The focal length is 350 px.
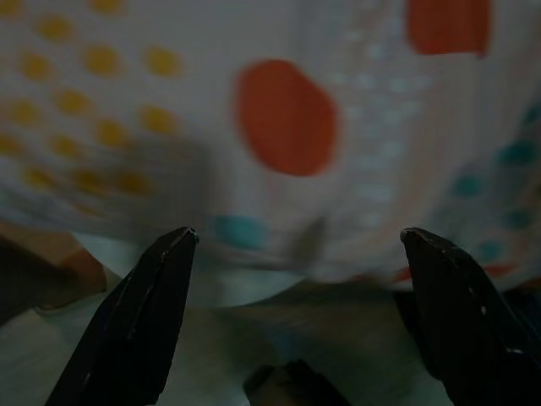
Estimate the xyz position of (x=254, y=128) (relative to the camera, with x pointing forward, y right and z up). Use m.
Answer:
(0.154, -0.009, 0.033)

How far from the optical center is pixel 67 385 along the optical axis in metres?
0.064

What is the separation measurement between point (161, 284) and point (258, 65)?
0.341 feet

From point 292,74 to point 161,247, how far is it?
100 millimetres

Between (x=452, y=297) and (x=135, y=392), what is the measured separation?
0.075 metres

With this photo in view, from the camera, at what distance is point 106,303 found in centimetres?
7.7

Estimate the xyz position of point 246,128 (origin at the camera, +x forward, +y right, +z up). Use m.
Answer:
(0.153, -0.012, 0.033)

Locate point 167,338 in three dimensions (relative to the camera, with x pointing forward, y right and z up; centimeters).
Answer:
(8.6, -2.7, -3.4)

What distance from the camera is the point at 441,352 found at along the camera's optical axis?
8.7 cm

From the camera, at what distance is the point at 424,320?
0.098 metres

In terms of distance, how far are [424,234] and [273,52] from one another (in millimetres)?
98

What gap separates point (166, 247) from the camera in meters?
0.092

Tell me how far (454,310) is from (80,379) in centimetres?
8.1

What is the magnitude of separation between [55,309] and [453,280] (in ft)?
2.471

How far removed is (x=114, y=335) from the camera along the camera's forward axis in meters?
0.067

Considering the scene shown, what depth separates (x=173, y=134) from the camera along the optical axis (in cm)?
14.7

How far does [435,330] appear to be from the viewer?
0.090 m

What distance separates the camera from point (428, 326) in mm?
95
